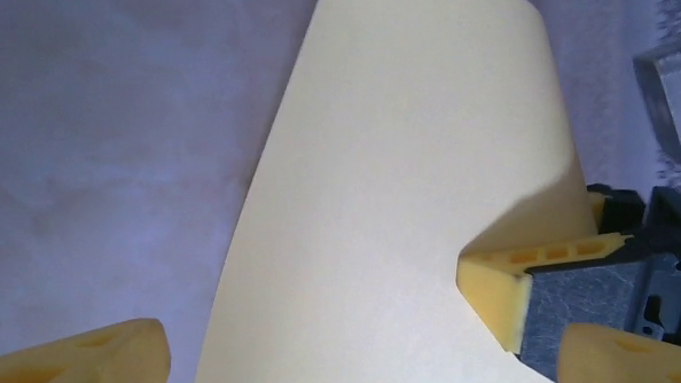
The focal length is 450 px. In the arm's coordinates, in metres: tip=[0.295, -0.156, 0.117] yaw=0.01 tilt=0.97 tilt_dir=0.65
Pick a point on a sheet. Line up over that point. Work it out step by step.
Sheet: at (401, 187)
Where the gripper would land: (142, 283)
Offset right in the picture ≈ 0.081 m
Offset up in the picture ≈ 0.036 m
Picture right, in the arm's axes = (cos(yaw), sin(yaw)) = (cos(0.01), sin(0.01)) = (1.000, 0.010)
Picture up, in the arm's axes = (-sin(yaw), cos(yaw)) = (-0.010, 1.000)
Move = offset right × picture right + offset up × picture up = 0.081 × (1.000, 0.010) + 0.036 × (-0.010, 1.000) = (0.081, 0.037) m
Goal = tip + move = (0.295, -0.156) + (0.081, 0.037) = (0.376, -0.119) m
Length of the move = √(0.081² + 0.037²) = 0.089 m
Already lined up (within 0.02 m)? 0.089 ≥ 0.02, so no
